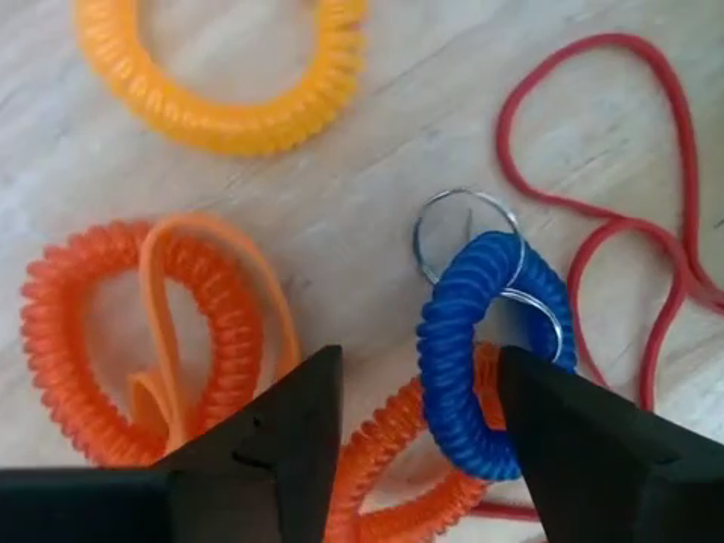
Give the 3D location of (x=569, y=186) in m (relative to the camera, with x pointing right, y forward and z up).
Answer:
(0.047, 0.109, 0.019)

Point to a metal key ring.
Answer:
(453,239)

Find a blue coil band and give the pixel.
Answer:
[484,350]

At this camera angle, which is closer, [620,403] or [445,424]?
[620,403]

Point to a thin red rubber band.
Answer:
(616, 227)

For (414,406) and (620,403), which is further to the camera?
(414,406)

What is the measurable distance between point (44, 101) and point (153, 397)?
0.06m

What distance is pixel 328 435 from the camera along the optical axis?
87mm

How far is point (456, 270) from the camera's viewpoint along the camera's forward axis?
9.7 centimetres

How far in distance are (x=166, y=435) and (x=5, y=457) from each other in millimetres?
37

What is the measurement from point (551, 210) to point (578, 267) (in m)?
0.01

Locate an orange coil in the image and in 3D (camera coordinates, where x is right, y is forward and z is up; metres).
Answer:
[394,447], at (0.007, 0.107, -0.039)

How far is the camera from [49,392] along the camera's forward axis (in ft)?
0.31

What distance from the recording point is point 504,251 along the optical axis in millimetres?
100

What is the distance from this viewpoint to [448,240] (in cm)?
10.8

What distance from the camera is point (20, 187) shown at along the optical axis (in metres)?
0.10

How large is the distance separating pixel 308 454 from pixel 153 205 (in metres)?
0.06

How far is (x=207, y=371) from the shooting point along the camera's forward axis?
0.352 ft

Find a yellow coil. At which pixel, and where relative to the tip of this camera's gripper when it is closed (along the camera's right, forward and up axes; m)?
[231,91], offset (-0.039, -0.012, 0.056)

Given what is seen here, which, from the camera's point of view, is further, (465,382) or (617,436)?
(465,382)

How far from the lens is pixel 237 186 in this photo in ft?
0.33

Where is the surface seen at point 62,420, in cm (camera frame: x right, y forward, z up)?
(-5.8, 9.6, -2.9)
